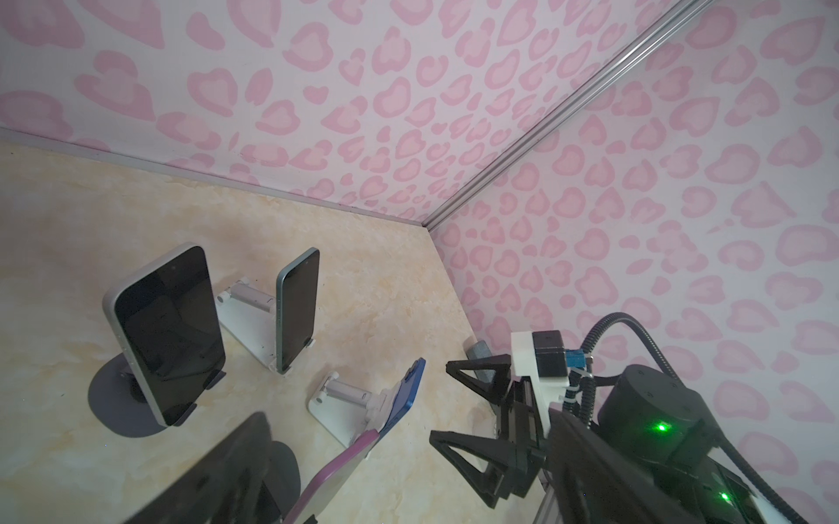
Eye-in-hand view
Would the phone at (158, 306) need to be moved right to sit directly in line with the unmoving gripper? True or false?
true
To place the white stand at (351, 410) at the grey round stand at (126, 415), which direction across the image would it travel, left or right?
left
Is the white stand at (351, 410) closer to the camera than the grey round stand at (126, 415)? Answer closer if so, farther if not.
farther
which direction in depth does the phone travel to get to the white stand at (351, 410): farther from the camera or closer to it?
farther
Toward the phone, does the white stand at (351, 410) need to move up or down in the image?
up
